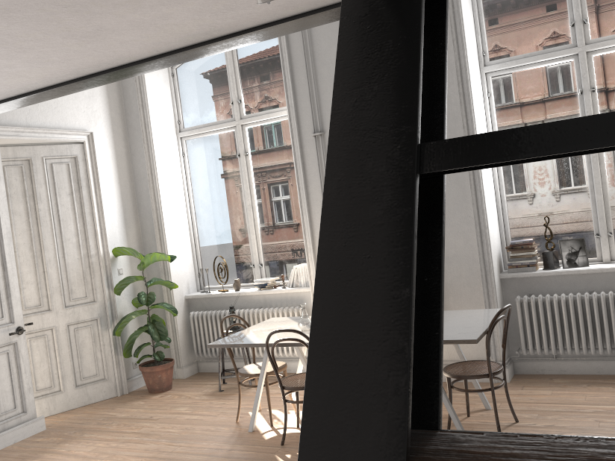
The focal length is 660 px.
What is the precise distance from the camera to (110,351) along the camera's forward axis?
7197mm

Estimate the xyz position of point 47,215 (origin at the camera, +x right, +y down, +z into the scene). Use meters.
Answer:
(-2.72, -0.16, 6.84)

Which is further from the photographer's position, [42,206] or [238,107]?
[238,107]

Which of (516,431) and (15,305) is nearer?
(516,431)

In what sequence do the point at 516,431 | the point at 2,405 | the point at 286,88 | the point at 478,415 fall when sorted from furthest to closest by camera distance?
1. the point at 286,88
2. the point at 2,405
3. the point at 478,415
4. the point at 516,431

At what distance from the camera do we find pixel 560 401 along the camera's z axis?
5.37 metres

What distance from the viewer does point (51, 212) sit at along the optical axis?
22.6 ft

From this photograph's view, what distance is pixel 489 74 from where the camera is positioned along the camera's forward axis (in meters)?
6.36

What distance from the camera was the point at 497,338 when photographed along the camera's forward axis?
6.05 m

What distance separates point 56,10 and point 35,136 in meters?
5.04

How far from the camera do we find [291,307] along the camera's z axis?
712cm

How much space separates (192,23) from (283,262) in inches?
214

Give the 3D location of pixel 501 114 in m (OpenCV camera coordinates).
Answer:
(1.84, -1.11, 6.37)

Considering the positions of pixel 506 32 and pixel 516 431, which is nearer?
pixel 516 431

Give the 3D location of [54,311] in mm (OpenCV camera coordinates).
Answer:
(-2640, 846, 6834)

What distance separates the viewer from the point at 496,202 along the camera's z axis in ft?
21.0

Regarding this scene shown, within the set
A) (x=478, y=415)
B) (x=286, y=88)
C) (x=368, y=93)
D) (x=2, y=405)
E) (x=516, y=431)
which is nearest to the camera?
(x=368, y=93)

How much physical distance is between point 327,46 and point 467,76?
4.72 ft

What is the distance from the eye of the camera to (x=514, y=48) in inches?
246

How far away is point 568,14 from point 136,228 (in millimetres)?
5065

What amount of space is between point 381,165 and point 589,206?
20.0 feet

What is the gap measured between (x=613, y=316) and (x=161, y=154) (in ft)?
16.5

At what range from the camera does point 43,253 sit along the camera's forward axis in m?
6.80
